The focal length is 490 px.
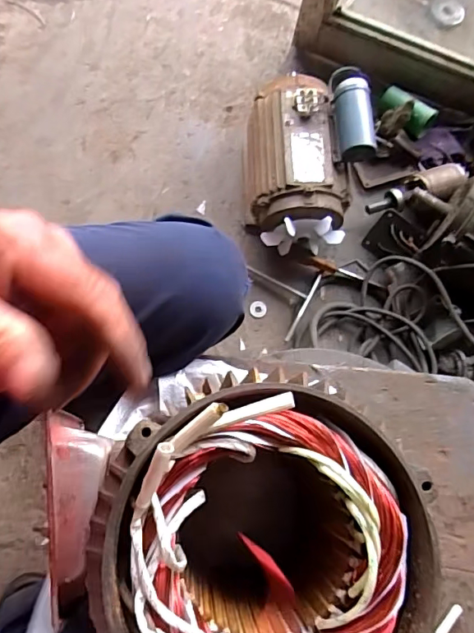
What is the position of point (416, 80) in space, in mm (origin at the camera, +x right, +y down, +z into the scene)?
(352, -463, 930)

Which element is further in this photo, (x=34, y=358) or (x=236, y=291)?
(x=236, y=291)

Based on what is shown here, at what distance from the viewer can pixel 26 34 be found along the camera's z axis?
3.218 ft

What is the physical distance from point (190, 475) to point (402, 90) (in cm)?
90.3

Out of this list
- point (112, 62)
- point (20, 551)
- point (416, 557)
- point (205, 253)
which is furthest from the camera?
point (112, 62)

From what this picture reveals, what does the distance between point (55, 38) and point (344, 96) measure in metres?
0.655

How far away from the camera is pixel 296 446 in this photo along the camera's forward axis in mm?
264

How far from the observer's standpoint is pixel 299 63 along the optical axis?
0.992 metres

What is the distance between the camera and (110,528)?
9.69 inches

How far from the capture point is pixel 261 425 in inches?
10.31

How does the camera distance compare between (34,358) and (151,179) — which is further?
(151,179)

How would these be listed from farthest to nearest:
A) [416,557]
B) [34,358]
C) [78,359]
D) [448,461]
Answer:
1. [448,461]
2. [416,557]
3. [78,359]
4. [34,358]

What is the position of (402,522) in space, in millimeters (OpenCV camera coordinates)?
(86, 106, 259)

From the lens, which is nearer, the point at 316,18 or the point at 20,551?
the point at 20,551

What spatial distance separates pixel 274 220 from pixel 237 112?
0.318 meters

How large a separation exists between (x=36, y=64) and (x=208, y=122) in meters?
0.387

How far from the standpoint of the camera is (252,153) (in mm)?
820

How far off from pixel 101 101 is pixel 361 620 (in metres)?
0.975

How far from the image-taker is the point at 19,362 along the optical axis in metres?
0.187

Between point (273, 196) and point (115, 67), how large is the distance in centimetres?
50.4

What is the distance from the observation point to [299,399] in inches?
10.44

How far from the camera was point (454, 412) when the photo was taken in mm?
482

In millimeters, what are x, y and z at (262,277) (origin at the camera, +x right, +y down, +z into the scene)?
(45, -71, 858)
